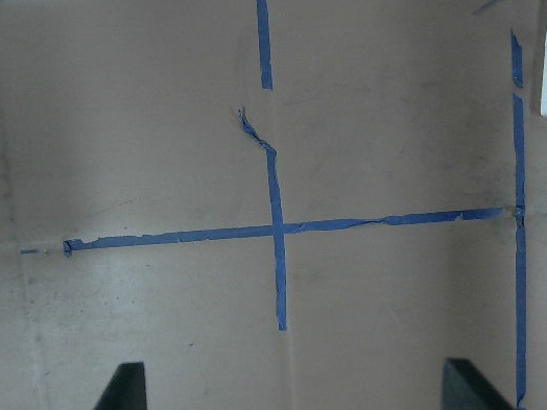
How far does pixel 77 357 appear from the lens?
47.7 centimetres

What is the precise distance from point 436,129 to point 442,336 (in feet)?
0.676

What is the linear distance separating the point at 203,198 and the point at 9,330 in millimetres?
232

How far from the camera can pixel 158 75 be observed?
44.5 centimetres

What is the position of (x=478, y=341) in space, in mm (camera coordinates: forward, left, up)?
(495, -206, -137)

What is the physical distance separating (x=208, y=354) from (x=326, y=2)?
357 millimetres

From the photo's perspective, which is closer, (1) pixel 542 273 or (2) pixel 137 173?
(2) pixel 137 173

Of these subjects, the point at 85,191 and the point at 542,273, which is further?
the point at 542,273

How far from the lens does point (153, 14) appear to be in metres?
0.438

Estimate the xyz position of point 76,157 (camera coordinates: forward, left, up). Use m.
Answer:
(0.451, 0.187, 0.046)

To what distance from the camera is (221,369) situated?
0.486 m

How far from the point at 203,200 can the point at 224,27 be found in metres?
0.163

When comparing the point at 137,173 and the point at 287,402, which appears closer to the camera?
the point at 137,173

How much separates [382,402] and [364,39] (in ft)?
1.181

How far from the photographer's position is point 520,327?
0.495m

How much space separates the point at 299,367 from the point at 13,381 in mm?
286

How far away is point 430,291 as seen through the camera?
486 mm

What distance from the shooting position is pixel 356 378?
1.621 feet

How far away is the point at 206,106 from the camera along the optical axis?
45.1 cm

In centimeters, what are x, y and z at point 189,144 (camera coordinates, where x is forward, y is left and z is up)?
(45.5, 8.0, 5.8)

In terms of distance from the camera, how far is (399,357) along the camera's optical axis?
0.493 m
